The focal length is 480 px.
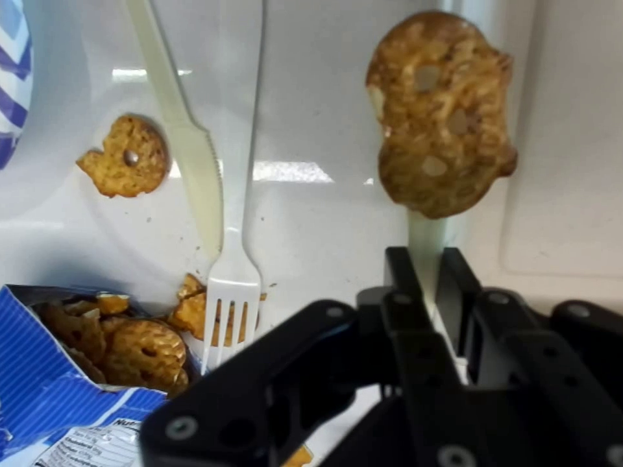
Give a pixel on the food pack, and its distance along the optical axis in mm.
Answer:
[71, 389], 212 mm

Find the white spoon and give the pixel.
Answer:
(427, 235)

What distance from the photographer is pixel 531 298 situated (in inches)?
9.07

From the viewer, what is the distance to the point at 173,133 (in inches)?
8.50

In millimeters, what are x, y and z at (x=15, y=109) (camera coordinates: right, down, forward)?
(-109, -46, 183)

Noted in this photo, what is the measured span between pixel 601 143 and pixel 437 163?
109 millimetres

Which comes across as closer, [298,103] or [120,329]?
[298,103]

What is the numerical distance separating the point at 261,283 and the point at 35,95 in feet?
0.434

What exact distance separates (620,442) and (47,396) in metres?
0.219

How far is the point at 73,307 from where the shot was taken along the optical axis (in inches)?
9.73

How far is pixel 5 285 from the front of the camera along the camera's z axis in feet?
0.683

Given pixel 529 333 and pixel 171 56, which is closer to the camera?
pixel 529 333

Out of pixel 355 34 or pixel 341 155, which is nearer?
pixel 355 34

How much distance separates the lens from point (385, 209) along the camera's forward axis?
22.1cm

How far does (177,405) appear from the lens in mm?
90

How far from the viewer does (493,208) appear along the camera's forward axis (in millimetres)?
214

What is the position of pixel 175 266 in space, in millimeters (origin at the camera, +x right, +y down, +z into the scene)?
(-69, 17, 245)

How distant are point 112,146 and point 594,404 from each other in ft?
0.682

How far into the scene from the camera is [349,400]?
124mm
